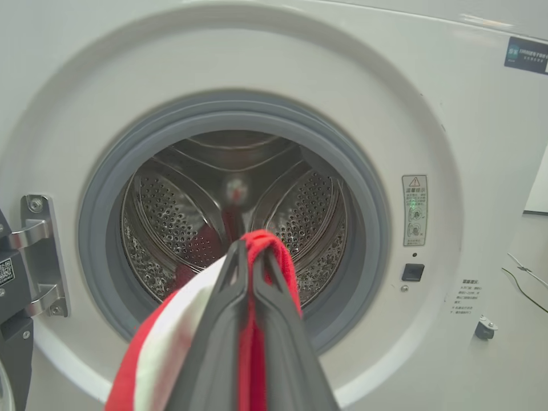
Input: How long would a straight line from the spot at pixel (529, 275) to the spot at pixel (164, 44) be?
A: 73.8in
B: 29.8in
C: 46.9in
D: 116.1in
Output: A
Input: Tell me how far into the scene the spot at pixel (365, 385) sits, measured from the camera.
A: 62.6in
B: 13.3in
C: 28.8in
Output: B
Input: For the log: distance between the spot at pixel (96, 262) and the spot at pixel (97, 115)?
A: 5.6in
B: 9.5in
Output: A
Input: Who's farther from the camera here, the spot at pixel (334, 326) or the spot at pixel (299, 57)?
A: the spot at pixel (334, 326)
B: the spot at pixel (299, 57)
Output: A
